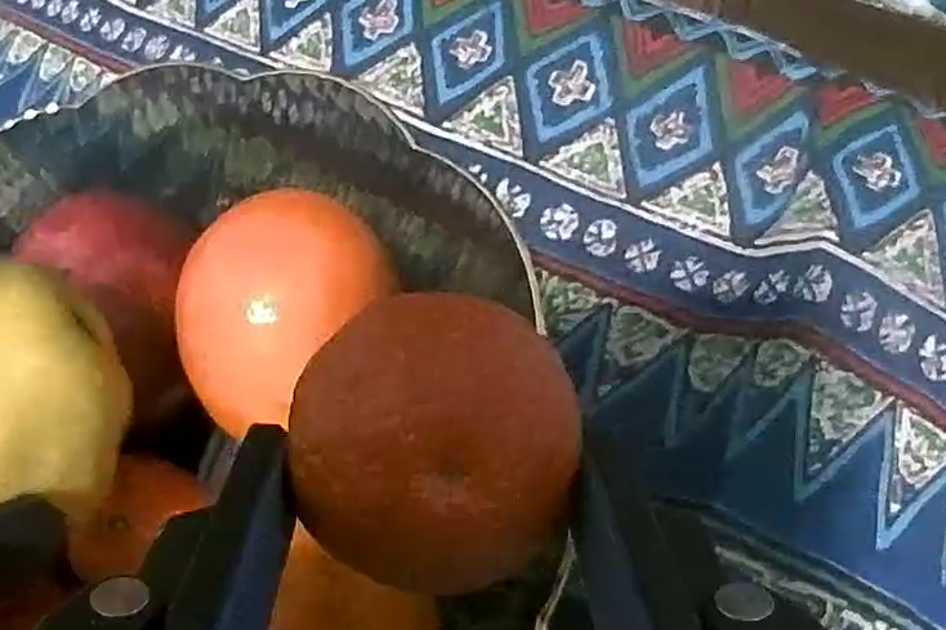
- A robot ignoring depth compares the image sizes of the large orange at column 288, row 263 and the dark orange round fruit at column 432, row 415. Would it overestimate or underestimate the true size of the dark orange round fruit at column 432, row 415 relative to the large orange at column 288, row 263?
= overestimate
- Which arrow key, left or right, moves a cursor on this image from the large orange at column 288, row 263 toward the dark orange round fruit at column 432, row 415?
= right
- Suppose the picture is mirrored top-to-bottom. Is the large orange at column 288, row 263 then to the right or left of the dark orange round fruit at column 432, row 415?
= left
